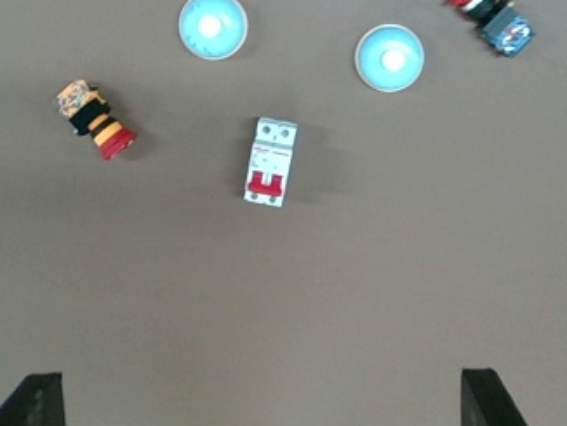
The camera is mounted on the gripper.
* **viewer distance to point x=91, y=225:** 69 cm
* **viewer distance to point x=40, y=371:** 74 cm
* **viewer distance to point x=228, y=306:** 71 cm
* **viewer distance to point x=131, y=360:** 73 cm
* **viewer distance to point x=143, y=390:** 74 cm
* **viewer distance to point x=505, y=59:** 63 cm
